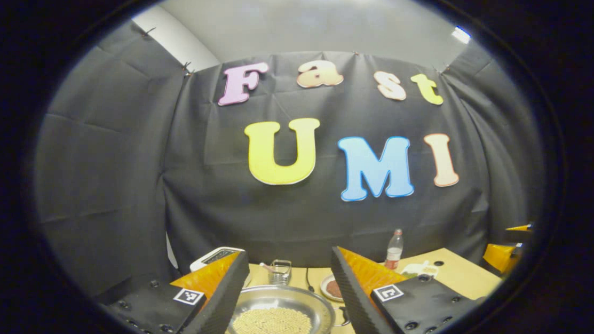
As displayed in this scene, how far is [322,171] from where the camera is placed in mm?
716

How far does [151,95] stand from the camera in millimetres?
677

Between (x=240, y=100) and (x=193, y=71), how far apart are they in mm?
760

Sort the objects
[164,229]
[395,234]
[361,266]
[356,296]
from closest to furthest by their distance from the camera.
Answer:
[356,296]
[361,266]
[395,234]
[164,229]

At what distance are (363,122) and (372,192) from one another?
14.53 inches

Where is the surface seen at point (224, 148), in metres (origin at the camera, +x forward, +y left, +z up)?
(0.766, 0.348, 0.108)

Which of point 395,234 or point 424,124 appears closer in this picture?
point 395,234

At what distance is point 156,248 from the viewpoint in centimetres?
53.9

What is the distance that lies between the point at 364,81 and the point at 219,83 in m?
0.892

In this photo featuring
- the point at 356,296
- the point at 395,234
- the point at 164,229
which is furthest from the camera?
the point at 164,229

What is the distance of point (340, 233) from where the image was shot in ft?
2.204

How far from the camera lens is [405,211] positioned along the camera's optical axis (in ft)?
2.091

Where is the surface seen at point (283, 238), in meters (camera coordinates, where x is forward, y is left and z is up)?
(0.689, 0.055, -0.356)

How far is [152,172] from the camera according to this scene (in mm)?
656

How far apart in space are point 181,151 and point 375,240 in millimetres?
1110

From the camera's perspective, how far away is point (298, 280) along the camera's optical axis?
0.541 meters

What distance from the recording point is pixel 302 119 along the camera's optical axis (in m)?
0.778

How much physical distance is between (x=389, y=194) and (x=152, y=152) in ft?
3.990

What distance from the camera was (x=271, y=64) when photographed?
3.037 feet

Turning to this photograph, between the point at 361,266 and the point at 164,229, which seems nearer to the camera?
the point at 361,266

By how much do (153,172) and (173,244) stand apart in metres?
0.489

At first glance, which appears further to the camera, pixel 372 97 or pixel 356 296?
pixel 372 97

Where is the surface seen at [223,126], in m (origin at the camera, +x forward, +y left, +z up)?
(0.800, 0.375, 0.242)
